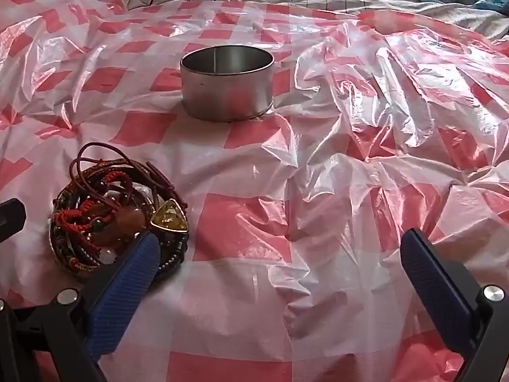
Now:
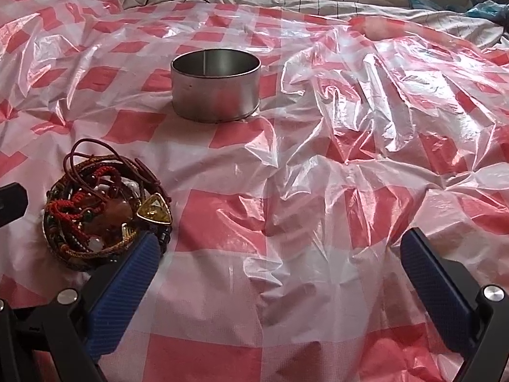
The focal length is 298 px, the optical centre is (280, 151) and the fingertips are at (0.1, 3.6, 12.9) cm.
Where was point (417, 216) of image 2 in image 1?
[444, 214]
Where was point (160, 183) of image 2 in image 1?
[174, 187]
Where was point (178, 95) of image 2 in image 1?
[189, 94]
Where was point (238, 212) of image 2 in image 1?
[258, 217]
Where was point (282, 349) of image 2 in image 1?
[314, 363]
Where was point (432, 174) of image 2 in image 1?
[454, 170]
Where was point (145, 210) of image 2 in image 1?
[160, 218]
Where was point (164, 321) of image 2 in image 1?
[185, 337]
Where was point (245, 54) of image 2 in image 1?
[257, 49]
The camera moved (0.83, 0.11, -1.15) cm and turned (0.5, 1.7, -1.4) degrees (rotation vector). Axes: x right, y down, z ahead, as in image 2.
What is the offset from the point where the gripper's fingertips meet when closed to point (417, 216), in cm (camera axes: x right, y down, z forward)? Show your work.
Match in image 1: (444, 214)
Lens distortion: too large to triangulate
Depth ≈ 18.7 cm
Right of the camera ≈ 9.5 cm
Down from the camera ≈ 4.5 cm
Offset = (right, down, depth) − fingertips = (9.5, 4.5, 18.7) − (0.1, 3.6, 12.9) = (9.4, 0.9, 5.8) cm
Would closing now pinch that exact spot? no
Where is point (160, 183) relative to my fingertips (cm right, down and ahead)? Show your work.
Match in image 1: (174, 187)
Lens distortion: small
With the camera's turn undone = (174, 187) rotated by (-0.5, -1.7, 1.4) degrees = (163, 187)
Shift in y = 187 − 183 = 4 px, too small to triangulate
Depth ≈ 18.5 cm
Right of the camera ≈ -8.0 cm
Down from the camera ≈ 2.1 cm
Offset = (right, down, depth) − fingertips = (-8.0, 2.1, 18.5) − (0.1, 3.6, 12.9) = (-8.1, -1.5, 5.6) cm
Would closing now pinch that exact spot? no
